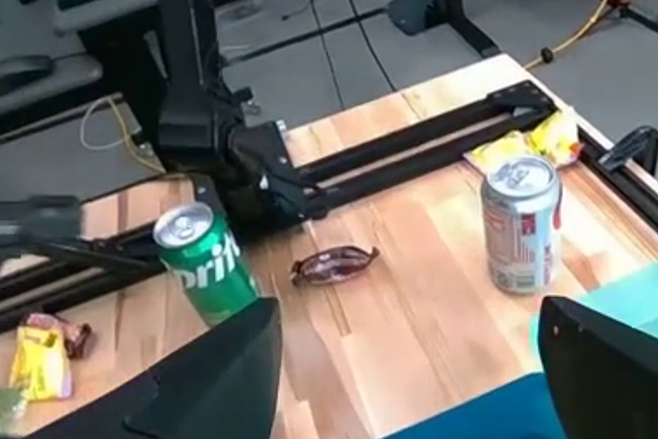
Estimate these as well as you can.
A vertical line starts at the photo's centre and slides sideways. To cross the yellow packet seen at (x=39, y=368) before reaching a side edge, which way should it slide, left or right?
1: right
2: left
2
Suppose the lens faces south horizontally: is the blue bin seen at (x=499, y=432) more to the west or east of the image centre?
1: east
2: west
2
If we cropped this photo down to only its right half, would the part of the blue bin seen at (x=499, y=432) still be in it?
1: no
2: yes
2
